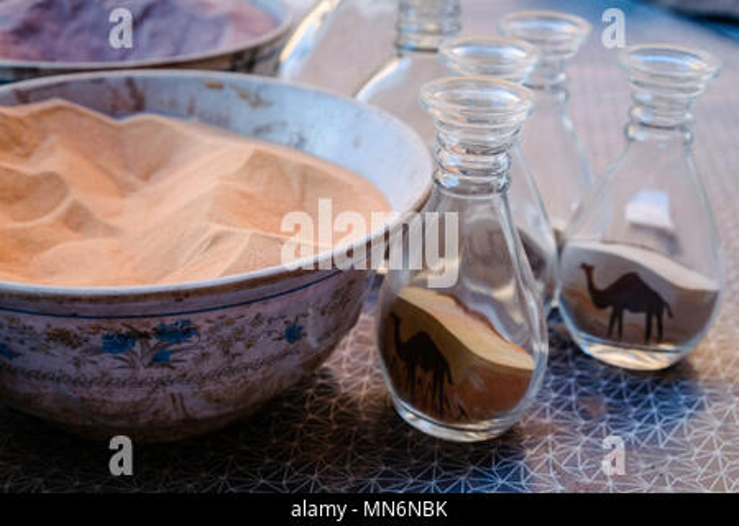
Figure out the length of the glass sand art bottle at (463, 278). I'd put the glass sand art bottle at (463, 278) at 4 inches.
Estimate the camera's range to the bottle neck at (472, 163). Depth: 15 inches.
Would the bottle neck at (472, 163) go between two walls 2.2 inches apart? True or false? true
